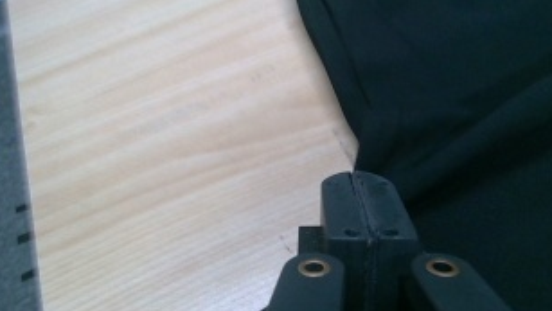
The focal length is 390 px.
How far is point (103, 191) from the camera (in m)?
0.190
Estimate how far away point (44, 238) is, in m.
0.182
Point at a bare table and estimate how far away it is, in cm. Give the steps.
Position in the image: (164, 130)
Endpoints: (30, 187), (353, 150)
Span in pixels = √((353 − 30)² + (187 − 150)²) = 325 px
Physical span ≈ 16.4 cm
Distance from the camera = focal length × physical span ÷ span in pixels = 390 × 16.4 ÷ 325 = 19.7 cm
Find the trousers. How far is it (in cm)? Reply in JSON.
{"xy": [543, 103], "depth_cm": 17.2}
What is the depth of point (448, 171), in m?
0.164
